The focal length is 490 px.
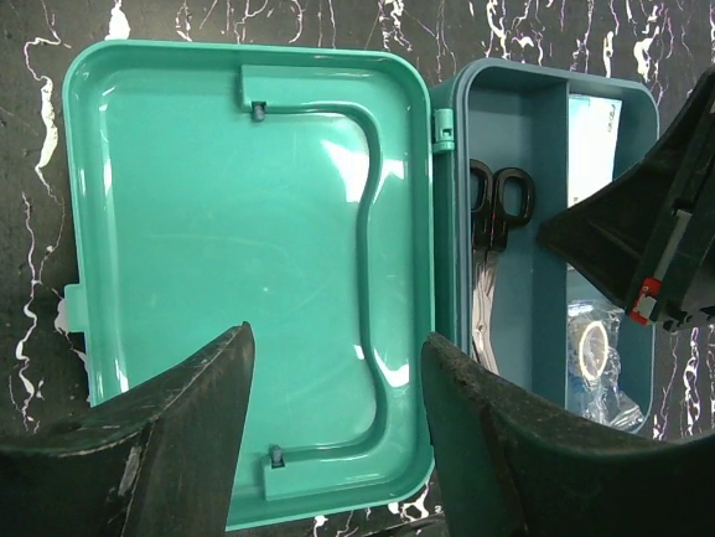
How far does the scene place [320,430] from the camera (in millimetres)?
248

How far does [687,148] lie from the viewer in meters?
0.197

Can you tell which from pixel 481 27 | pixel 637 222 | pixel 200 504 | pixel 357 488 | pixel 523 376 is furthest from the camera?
pixel 481 27

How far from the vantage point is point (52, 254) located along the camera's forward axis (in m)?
0.261

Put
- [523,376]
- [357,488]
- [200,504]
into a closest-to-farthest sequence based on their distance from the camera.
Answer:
[200,504], [357,488], [523,376]

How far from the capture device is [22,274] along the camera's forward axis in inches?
10.03

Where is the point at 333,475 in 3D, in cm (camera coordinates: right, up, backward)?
(-1.2, -10.5, -24.2)

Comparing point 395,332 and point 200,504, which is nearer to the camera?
point 200,504

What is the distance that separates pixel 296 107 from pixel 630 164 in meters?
0.212

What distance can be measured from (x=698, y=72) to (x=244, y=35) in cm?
50.5

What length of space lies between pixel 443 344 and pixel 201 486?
0.222 feet

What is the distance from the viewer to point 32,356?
25.8 centimetres

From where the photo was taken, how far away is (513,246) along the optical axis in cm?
28.4

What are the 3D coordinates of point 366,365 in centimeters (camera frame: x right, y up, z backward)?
(0.4, -5.0, -25.2)

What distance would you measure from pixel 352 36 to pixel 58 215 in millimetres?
224

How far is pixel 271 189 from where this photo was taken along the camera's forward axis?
0.236 meters

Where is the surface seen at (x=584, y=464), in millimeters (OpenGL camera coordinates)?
(23, -20, -49)

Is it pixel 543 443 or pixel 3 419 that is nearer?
pixel 543 443

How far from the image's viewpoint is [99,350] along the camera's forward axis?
0.675ft

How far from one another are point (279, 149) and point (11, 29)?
0.158 metres

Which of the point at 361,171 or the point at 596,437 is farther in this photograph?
the point at 361,171

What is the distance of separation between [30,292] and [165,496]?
0.233 m

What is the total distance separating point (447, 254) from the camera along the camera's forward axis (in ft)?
0.791
